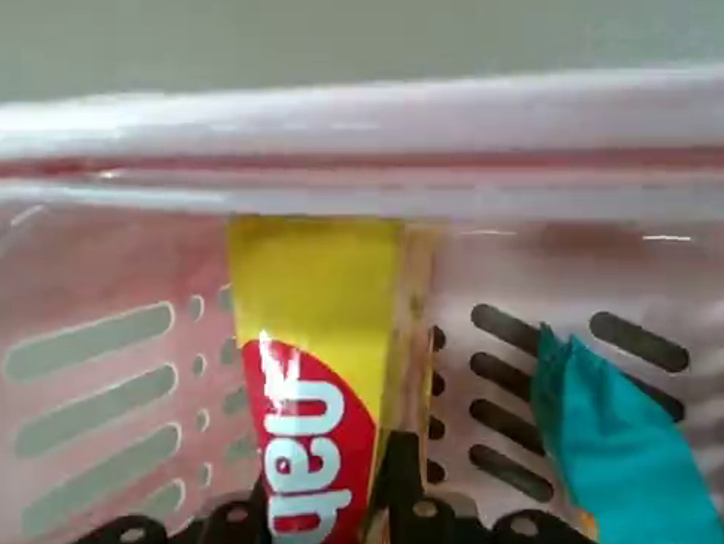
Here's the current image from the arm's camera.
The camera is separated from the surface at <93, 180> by 3.0 inches.
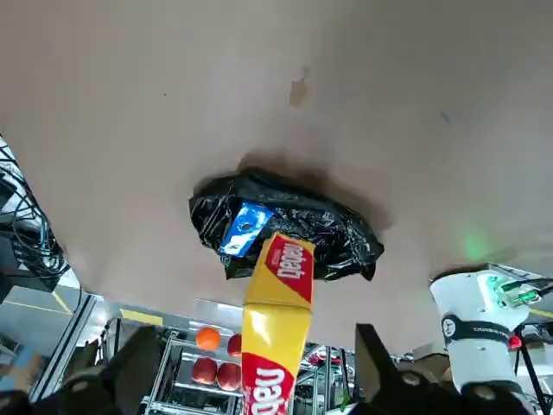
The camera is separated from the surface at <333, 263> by 27.4 inches.
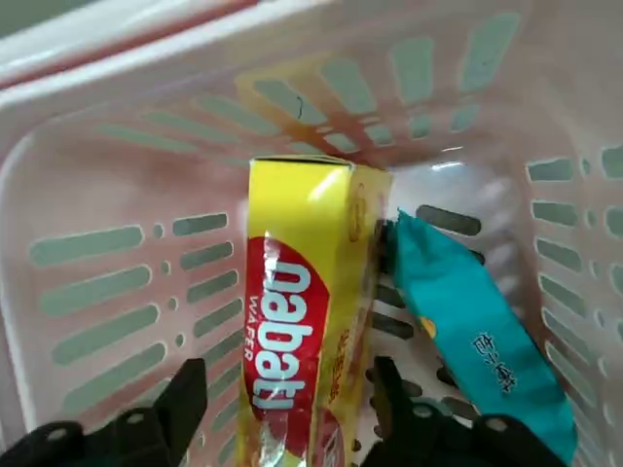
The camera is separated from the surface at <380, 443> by 3.3 inches.
